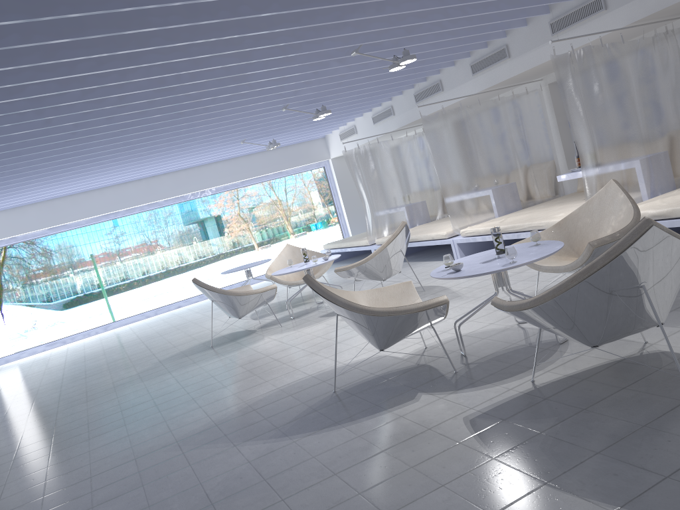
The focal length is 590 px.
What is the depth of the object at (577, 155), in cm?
649.3
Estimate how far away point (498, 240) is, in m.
3.612
